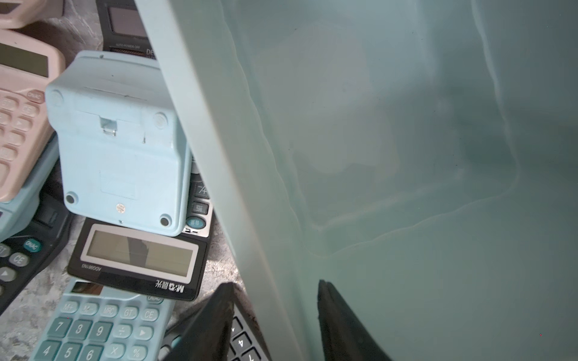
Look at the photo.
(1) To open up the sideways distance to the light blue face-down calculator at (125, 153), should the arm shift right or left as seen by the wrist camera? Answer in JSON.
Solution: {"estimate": "right"}
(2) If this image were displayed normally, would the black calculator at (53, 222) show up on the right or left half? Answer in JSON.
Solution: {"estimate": "left"}
